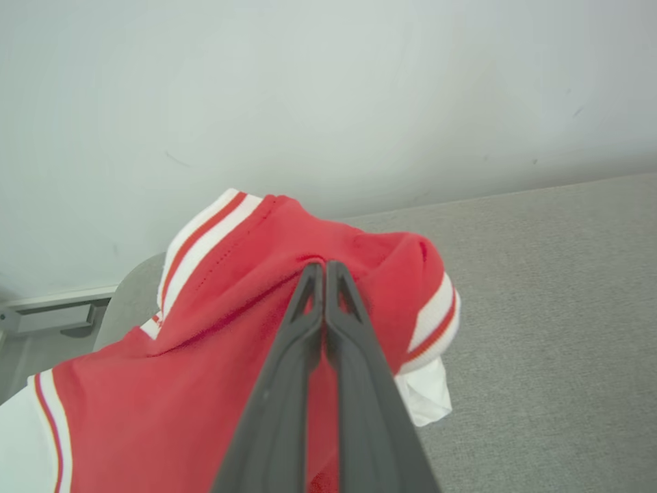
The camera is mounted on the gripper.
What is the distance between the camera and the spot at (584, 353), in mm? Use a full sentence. The camera sees the spot at (584, 353) at a depth of 269 mm.
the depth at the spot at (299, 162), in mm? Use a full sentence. The range from the camera to the spot at (299, 162) is 472 mm.
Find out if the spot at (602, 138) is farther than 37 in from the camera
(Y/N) N
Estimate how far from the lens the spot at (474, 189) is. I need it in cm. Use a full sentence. Looking through the camera, the spot at (474, 189) is about 56.8 cm away.
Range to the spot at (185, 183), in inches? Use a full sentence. The distance between the lens and the spot at (185, 183) is 18.8 in.
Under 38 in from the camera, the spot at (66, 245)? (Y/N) Y
